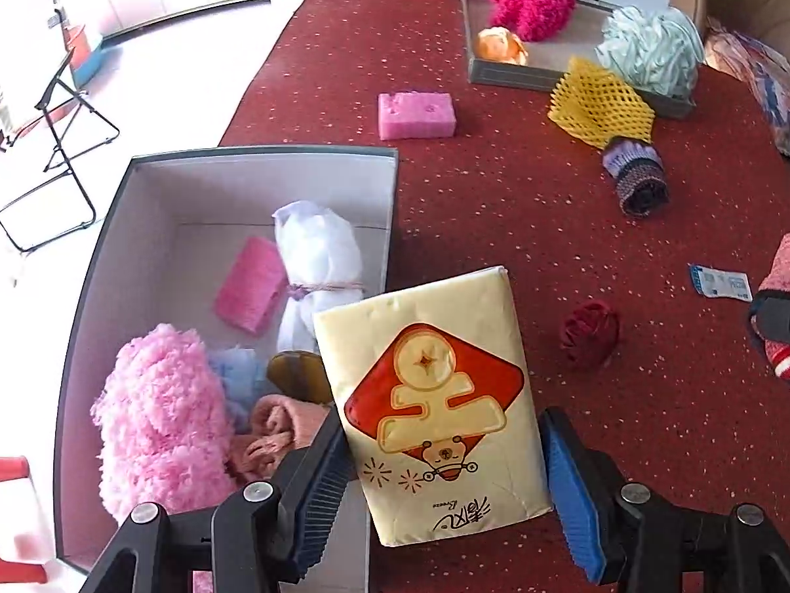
Which object has less sideways clearance from the picture's right border, the pink sponge or the cream tissue pack?
Answer:
the cream tissue pack
A vertical line starts at the photo's centre and slides sideways. To cross the dark red cloth near (588, 334) before reaching a side edge, which way should it slide, right or left?
Answer:
right
Which has less clearance from the photo's bottom edge, the pink sponge or the cream tissue pack?
Answer:
the cream tissue pack
In a y-up frame laid over the photo, is the y component of the offset vector from the cream tissue pack toward the pink sponge negative or positive?
Answer:
positive
Would tapping the pink sponge from the right move it closer to the middle of the image?
Answer:
no
To focus on the cream tissue pack instead of the pink sponge, should a photographer set the lens farther or nearer?
Answer:
nearer
